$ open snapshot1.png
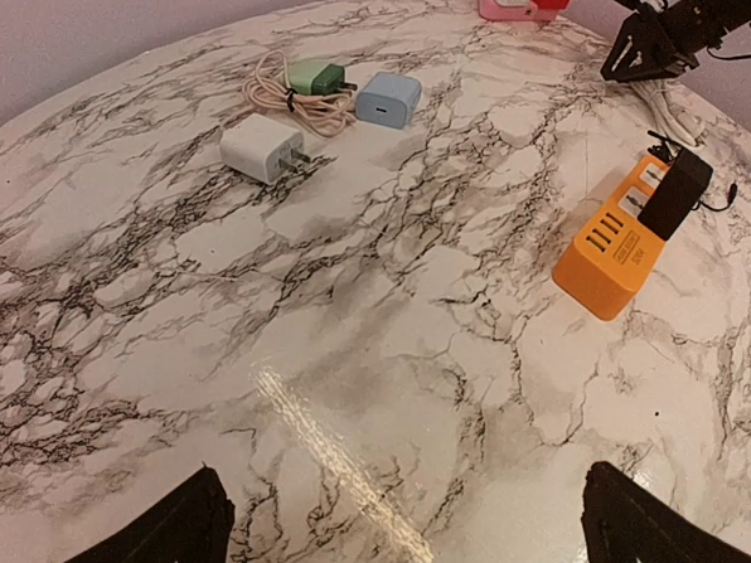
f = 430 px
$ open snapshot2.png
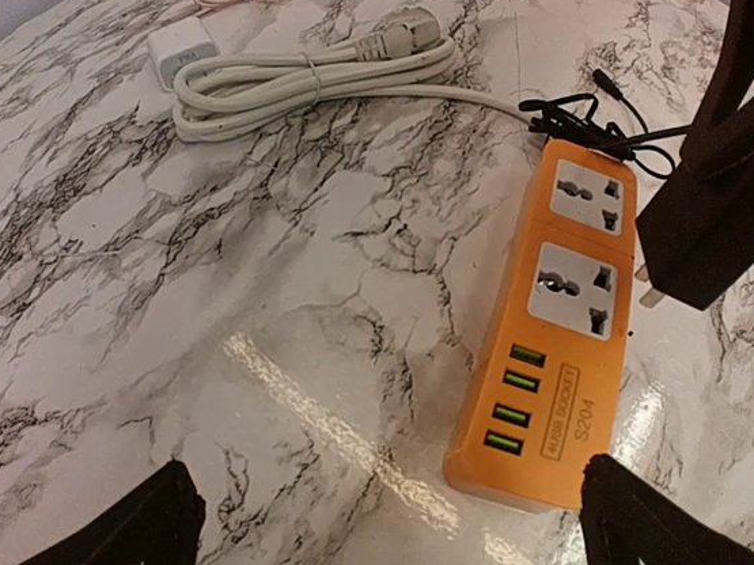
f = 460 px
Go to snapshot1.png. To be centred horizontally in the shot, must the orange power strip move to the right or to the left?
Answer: left
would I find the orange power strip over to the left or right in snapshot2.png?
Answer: right
